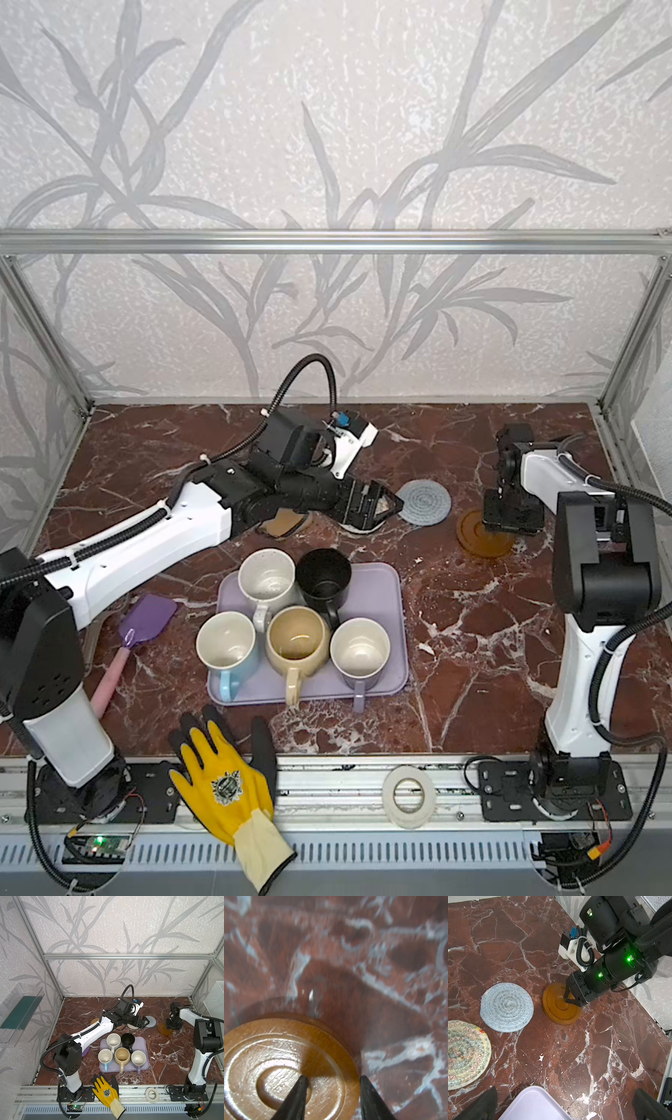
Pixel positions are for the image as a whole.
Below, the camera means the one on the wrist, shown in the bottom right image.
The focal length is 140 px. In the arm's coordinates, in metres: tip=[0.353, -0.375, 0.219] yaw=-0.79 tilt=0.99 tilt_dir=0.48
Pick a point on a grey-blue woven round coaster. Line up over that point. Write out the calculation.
Grey-blue woven round coaster: at (506, 1007)
Spot straight below the gripper: (517, 1094)
Error right in the image: about -0.042 m
Error up in the image: about 0.153 m
Image right, in the arm's axes = (cos(yaw), sin(yaw)) = (cos(-0.79), sin(-0.79)) = (0.704, -0.710)
Image up, in the arm's axes = (-sin(yaw), cos(yaw)) = (0.710, 0.704)
Move = error right * image right + error up * image up = -0.042 * (0.704, -0.710) + 0.153 * (0.710, 0.704) = (0.079, 0.138) m
Goal = tip + move = (0.353, -0.375) + (0.079, 0.138) = (0.432, -0.237) m
Distance to move = sqrt(0.079^2 + 0.138^2) = 0.159 m
Already lined up (within 0.02 m)? 0.159 >= 0.02, so no
